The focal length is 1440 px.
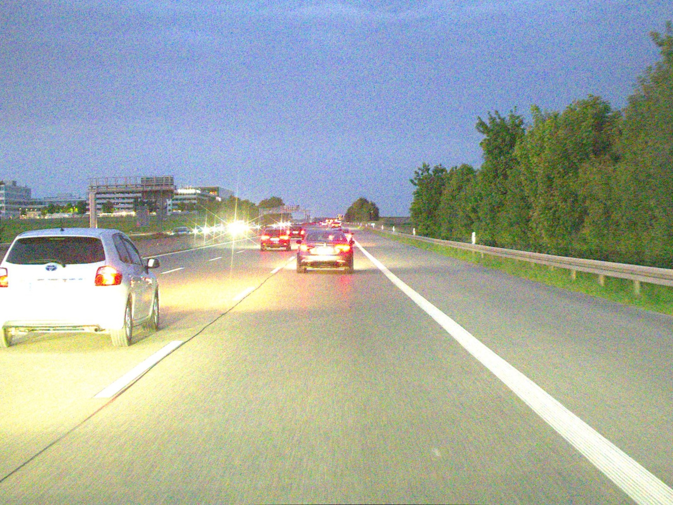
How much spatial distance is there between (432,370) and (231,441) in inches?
221

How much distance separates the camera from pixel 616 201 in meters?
48.6

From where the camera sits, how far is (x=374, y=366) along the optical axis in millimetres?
15844

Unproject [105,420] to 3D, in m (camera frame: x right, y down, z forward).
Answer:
(-1.83, 1.32, 11.44)

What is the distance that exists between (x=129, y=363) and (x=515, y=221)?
55118 millimetres

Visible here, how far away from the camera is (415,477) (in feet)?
29.1

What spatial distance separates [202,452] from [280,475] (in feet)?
3.32

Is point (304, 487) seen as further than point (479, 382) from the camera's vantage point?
No

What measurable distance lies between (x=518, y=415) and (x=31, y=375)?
561 centimetres

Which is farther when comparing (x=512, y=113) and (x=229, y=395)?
(x=512, y=113)

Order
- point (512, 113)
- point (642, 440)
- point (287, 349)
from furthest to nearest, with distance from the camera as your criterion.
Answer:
point (512, 113), point (287, 349), point (642, 440)

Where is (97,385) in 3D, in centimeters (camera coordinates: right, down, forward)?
(-232, 128, 1404)

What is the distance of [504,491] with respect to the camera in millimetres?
8439

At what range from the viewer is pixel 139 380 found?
14.4m

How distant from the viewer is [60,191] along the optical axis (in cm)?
1620

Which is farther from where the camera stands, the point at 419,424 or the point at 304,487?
the point at 419,424

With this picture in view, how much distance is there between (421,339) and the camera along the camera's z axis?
64.7ft

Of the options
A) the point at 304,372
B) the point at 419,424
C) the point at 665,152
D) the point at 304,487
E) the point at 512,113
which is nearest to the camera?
the point at 304,487

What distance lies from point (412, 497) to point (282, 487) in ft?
2.68

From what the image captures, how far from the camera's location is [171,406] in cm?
1242

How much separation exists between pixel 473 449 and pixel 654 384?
4645 millimetres

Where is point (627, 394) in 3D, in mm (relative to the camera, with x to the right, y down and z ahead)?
(2674, 1294, 13194)

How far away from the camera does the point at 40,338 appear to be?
53.6 feet
